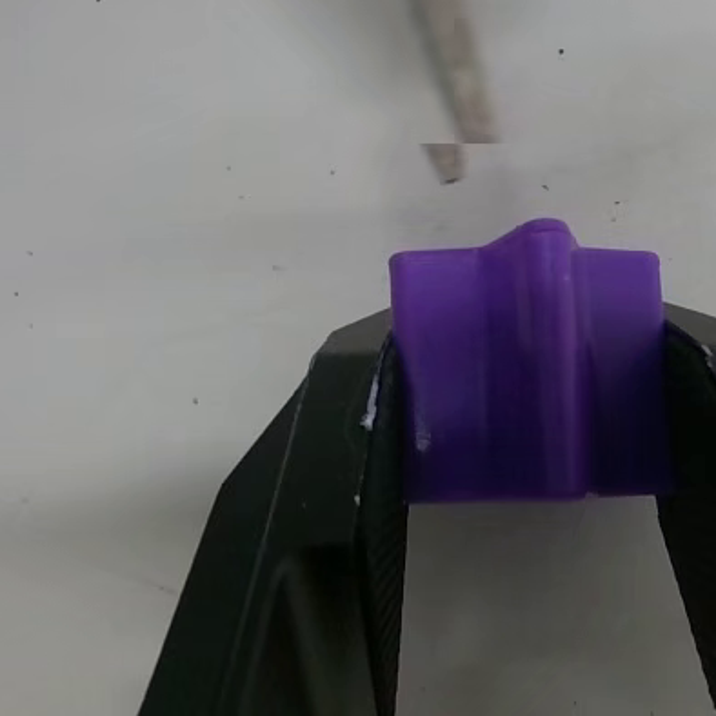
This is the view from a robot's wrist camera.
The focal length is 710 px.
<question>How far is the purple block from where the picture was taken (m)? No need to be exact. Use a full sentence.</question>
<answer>In this image, the depth of the purple block is roughly 0.08 metres.</answer>
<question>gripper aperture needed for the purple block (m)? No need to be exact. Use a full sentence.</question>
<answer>In reality, the purple block is 0.03 metres wide.</answer>
